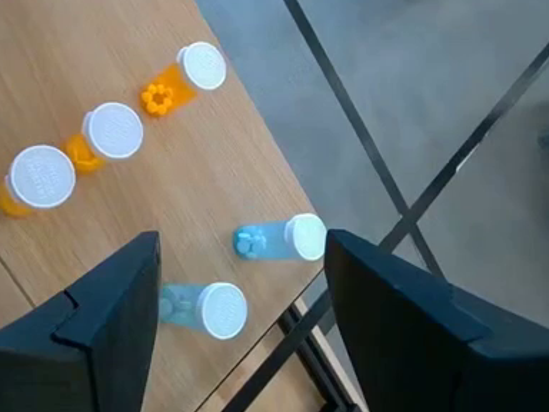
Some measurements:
> If a pointer moved straight across the picture from right to left, would it pass the yellow bottle at column 192, row 76 before the white cap at column 43, row 176?
Yes.
> If this photo were printed mirror-reversed across a two-page spread, which page would the yellow bottle at column 192, row 76 be on, right or left?
Right.
> If the photo is rotated 90 degrees clockwise, which ends up farther left: the yellow bottle at column 192, row 76 or the white cap at column 43, row 176?
The white cap.
